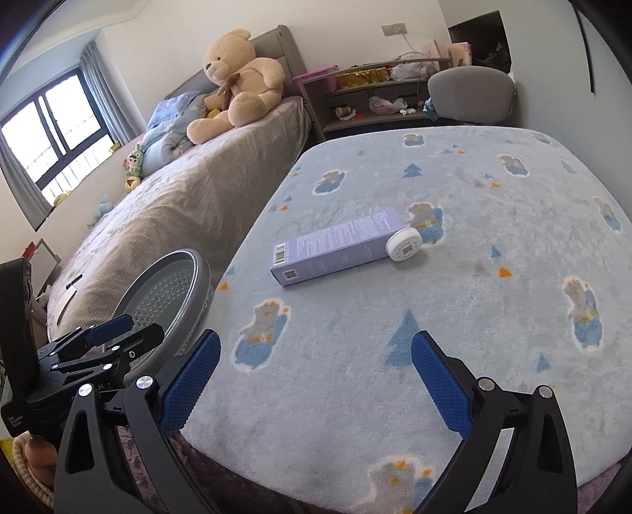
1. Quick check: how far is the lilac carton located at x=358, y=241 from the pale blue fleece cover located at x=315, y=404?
6.3 inches
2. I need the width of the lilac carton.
2.0 inches
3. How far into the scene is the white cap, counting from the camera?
8.9 inches
